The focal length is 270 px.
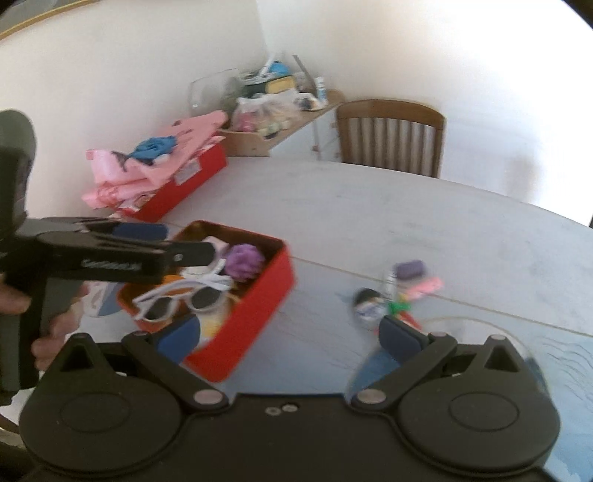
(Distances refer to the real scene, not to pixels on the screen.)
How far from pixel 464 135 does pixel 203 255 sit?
114.2 centimetres

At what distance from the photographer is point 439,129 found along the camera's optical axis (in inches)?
33.44

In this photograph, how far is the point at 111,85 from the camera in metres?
0.559

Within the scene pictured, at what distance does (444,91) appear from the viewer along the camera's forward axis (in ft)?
2.694

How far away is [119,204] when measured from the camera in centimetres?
47.9

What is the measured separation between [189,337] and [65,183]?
2.446 ft

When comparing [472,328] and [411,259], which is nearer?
[472,328]

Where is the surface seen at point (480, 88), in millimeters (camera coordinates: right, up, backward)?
(721, 626, -723)

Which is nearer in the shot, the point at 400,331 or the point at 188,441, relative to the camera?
the point at 188,441

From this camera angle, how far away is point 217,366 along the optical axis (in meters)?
0.265

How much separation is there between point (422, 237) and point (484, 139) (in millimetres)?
861

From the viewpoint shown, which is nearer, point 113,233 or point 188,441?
point 188,441

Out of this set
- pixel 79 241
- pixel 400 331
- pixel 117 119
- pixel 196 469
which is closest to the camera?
pixel 196 469

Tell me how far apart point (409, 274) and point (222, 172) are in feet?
1.834

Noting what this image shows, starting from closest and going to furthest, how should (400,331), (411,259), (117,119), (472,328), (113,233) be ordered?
(400,331) → (113,233) → (472,328) → (411,259) → (117,119)

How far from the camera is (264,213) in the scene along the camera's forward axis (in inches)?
20.20

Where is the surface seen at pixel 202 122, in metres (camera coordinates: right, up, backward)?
(-0.228, 0.338, -0.634)

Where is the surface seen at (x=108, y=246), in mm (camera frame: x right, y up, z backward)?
(-104, 4, -133)

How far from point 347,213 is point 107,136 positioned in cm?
68.8

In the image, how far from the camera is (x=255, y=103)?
0.721m

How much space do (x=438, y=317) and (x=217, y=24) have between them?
1172 mm

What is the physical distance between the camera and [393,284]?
0.337 metres

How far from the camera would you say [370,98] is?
101.0 cm
